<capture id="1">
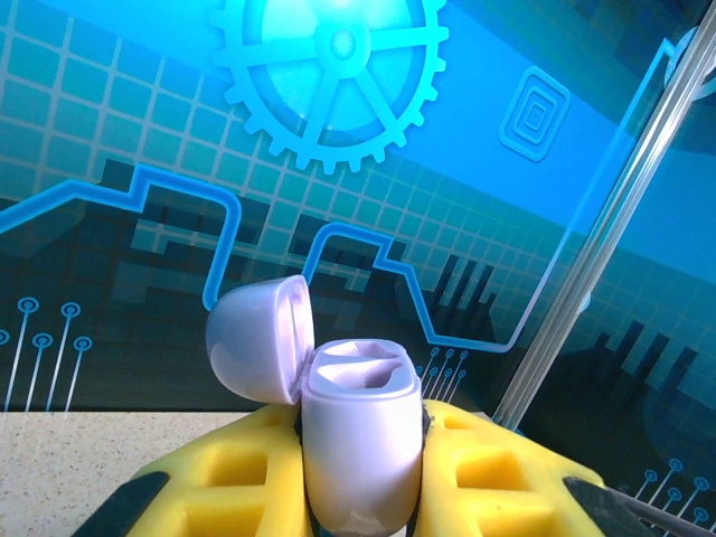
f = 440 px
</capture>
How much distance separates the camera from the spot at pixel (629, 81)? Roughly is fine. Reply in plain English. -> The estimated depth of the spot at pixel (629, 81) from the camera is 28 inches.
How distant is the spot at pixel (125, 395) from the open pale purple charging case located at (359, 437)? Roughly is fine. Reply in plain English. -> The vector from the open pale purple charging case located at (359, 437) to the spot at pixel (125, 395) has a length of 22 inches.
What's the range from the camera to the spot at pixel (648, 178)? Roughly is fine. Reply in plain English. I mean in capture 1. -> The camera sees the spot at pixel (648, 178) at a depth of 30 inches.
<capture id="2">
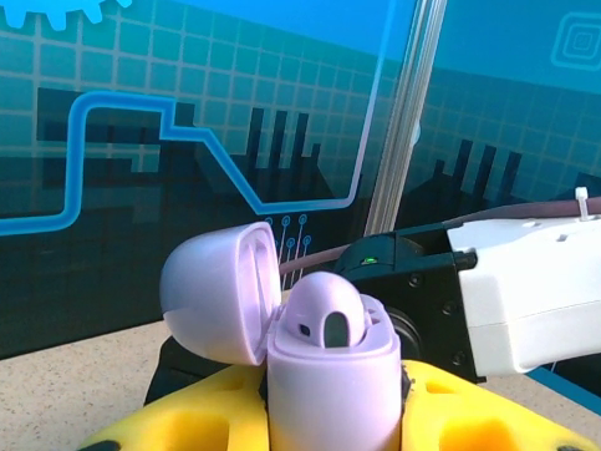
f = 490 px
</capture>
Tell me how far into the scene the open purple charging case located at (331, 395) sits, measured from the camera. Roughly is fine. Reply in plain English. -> The depth of the open purple charging case located at (331, 395) is 3 inches.
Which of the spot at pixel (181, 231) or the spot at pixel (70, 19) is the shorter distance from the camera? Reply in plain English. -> From the camera's viewpoint, the closer of the spot at pixel (181, 231) and the spot at pixel (70, 19) is the spot at pixel (70, 19).
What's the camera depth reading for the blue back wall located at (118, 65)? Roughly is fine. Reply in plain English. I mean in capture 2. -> Looking through the camera, the blue back wall located at (118, 65) is about 21 inches away.
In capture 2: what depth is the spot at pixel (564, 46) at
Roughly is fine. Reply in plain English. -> Along the camera's viewing axis, the spot at pixel (564, 46) is 26 inches out.
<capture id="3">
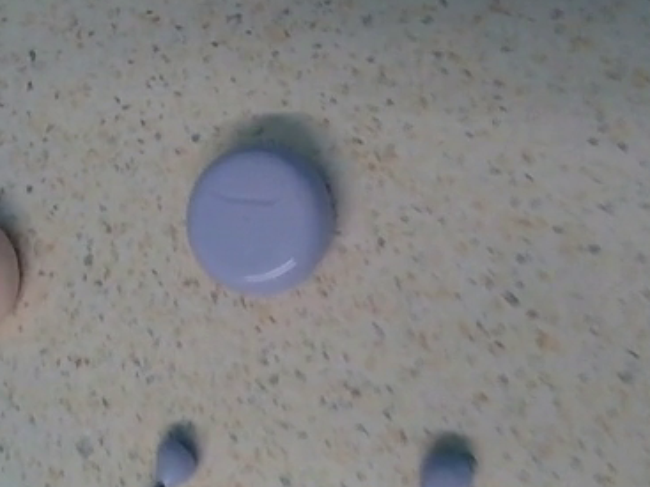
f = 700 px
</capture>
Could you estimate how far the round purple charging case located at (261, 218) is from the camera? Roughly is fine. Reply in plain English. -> The round purple charging case located at (261, 218) lies at roughly 9 inches from the camera.
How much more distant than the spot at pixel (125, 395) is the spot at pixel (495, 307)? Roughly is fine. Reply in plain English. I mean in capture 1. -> The depth gap between the spot at pixel (125, 395) and the farther spot at pixel (495, 307) is 10 inches.
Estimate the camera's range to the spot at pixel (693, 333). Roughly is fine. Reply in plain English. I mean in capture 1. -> The image puts the spot at pixel (693, 333) at a depth of 27 inches.
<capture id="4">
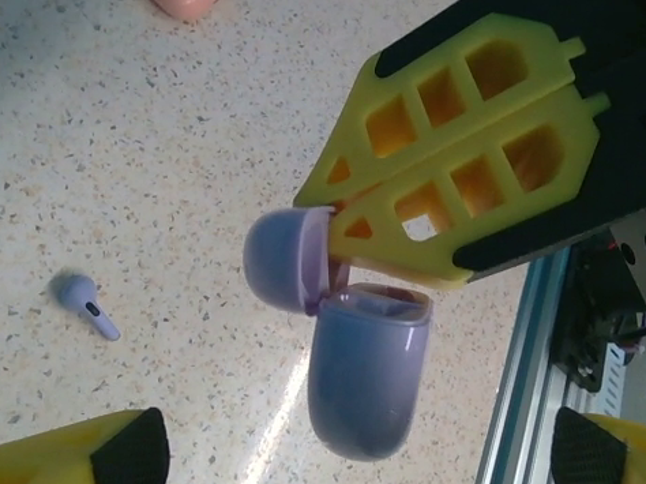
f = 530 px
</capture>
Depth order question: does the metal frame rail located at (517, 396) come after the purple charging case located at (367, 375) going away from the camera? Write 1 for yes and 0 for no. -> 1
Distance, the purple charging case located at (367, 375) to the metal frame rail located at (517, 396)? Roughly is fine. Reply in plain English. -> The Euclidean distance from the purple charging case located at (367, 375) to the metal frame rail located at (517, 396) measures 14 inches.
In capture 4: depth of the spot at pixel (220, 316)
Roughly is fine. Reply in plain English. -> The spot at pixel (220, 316) is at a depth of 11 inches.
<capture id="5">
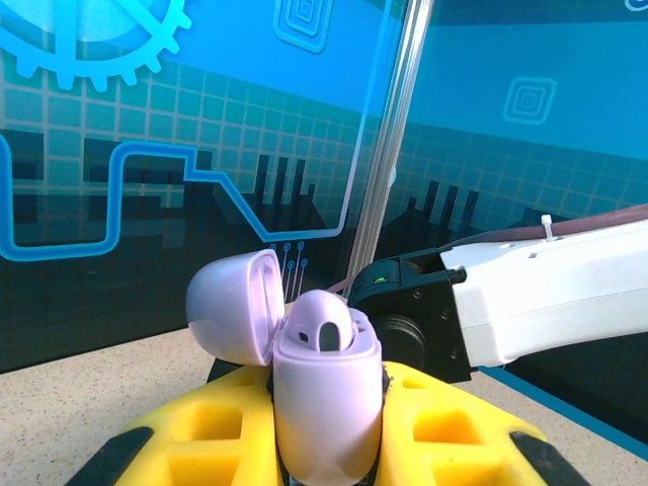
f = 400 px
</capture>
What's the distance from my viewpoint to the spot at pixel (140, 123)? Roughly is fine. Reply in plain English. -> The spot at pixel (140, 123) lies at roughly 20 inches from the camera.
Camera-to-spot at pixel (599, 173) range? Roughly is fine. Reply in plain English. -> The estimated depth of the spot at pixel (599, 173) from the camera is 24 inches.
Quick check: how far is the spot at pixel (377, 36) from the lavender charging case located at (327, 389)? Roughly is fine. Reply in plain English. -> The direct distance between the spot at pixel (377, 36) and the lavender charging case located at (327, 389) works out to 32 inches.
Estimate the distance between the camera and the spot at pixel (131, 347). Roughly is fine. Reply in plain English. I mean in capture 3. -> The distance between the lens and the spot at pixel (131, 347) is 10 inches.
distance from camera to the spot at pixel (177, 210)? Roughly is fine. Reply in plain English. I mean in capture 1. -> The range from the camera to the spot at pixel (177, 210) is 19 inches.
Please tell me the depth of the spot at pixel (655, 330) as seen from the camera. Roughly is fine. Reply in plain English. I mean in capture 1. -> The camera is separated from the spot at pixel (655, 330) by 29 inches.
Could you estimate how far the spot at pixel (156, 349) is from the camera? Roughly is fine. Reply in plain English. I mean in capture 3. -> The camera depth at the spot at pixel (156, 349) is 10 inches.
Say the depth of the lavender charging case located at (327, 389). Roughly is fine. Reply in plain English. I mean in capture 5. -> The range from the camera to the lavender charging case located at (327, 389) is 3 inches.
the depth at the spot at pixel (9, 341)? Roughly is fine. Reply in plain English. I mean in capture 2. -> The camera depth at the spot at pixel (9, 341) is 21 inches.
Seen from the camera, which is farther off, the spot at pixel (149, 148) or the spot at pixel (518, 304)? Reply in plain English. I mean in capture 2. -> Of the spot at pixel (149, 148) and the spot at pixel (518, 304), the one farther from the camera is the spot at pixel (149, 148).
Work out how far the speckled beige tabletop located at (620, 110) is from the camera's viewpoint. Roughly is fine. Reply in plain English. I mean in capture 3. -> From the lens, the speckled beige tabletop located at (620, 110) is about 8 inches away.
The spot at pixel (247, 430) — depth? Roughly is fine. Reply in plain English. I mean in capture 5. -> The camera depth at the spot at pixel (247, 430) is 3 inches.
